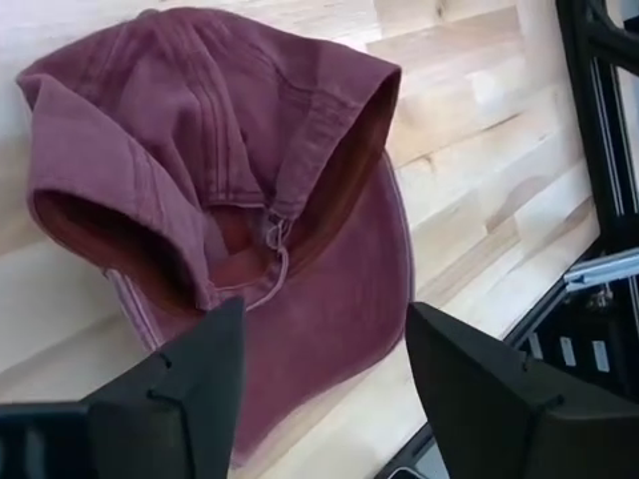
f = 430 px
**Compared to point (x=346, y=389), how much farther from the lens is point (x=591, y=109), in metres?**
approximately 0.205 m

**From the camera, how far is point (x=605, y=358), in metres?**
approximately 0.551 m

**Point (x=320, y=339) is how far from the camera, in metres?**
approximately 0.252 m

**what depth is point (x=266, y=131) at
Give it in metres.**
approximately 0.230 m

